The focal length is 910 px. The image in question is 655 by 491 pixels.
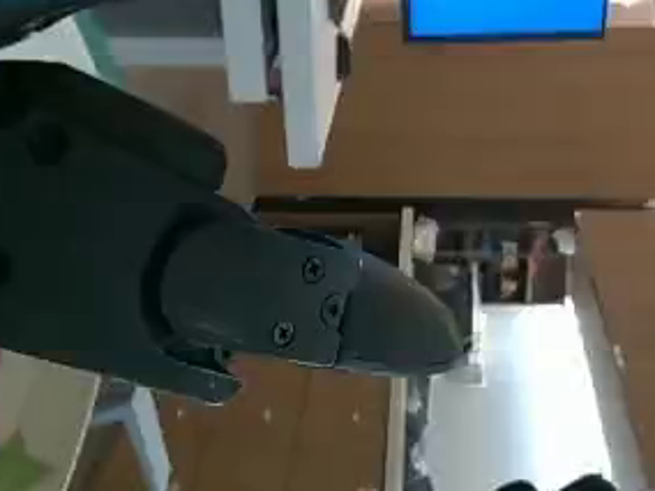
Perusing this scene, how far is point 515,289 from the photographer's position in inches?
133.24

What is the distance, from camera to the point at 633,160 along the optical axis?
3.597 metres

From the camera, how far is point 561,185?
359.4cm

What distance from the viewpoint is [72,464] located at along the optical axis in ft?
1.397

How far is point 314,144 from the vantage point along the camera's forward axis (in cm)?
144.7

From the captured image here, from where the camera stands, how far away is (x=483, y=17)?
1500mm
